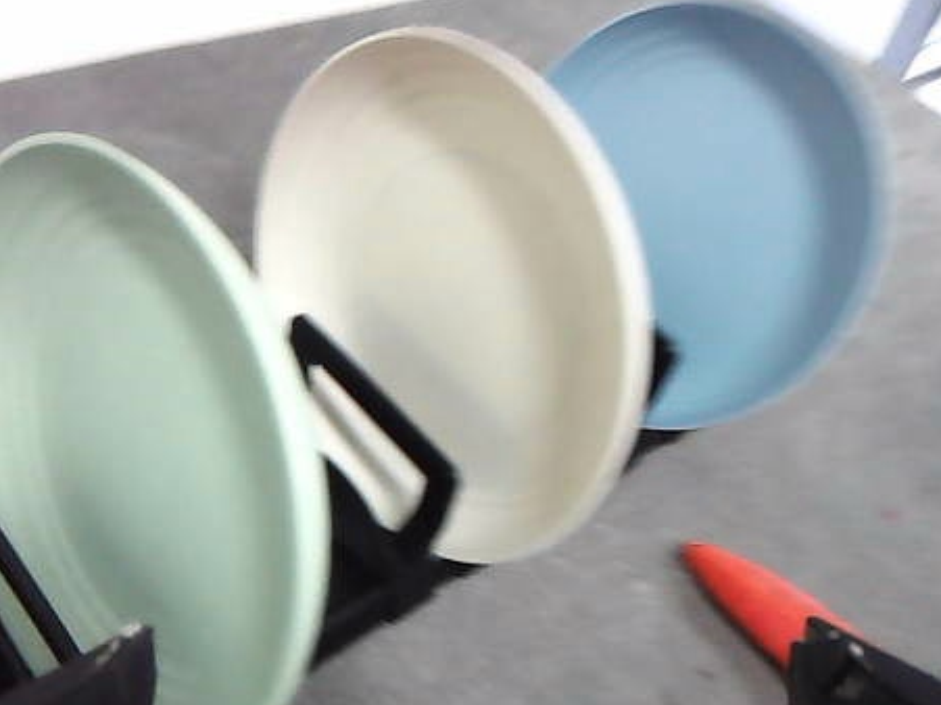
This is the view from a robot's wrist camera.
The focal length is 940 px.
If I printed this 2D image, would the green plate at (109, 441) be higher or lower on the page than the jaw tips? Higher.
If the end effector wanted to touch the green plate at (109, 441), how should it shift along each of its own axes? 5.1 inches left, 1.5 inches down, 8.0 inches forward.
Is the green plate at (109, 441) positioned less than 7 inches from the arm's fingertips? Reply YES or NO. NO.
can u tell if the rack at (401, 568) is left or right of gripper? Left.
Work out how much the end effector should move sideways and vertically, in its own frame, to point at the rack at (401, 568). 1.3 inches left, 4.3 inches down.
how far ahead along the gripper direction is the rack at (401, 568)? 9.5 inches.
